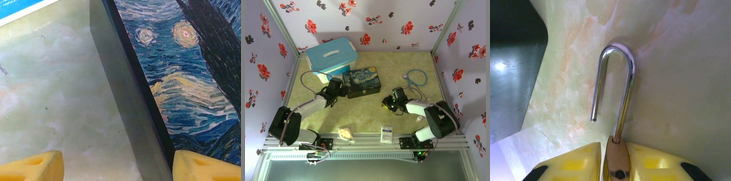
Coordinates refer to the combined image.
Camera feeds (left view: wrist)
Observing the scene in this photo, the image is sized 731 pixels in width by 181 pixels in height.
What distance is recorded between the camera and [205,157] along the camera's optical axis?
85 mm

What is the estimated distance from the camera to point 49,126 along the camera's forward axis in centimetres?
17.9

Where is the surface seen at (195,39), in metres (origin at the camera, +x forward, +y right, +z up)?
(0.116, 0.039, 0.026)

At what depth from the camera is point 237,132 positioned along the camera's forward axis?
105 mm

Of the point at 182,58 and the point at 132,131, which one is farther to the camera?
the point at 132,131

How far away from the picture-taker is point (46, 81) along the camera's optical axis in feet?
0.62

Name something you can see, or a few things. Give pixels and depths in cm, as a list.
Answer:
- painted starry-night tin box (219, 54): 11.5 cm

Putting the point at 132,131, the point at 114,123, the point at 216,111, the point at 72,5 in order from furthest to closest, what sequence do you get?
the point at 72,5 > the point at 114,123 > the point at 132,131 > the point at 216,111

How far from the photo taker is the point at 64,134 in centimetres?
17.8

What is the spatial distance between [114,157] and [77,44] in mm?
102

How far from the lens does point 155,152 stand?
0.360 feet

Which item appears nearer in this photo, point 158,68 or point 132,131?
point 158,68

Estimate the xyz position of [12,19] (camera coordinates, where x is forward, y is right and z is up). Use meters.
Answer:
(0.191, -0.094, 0.061)

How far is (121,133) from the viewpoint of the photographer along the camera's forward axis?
183mm

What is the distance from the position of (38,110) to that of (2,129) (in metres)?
0.03

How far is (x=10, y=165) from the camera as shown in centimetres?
7.7

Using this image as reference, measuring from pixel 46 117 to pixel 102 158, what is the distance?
0.06 m

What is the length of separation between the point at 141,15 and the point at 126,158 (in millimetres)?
111
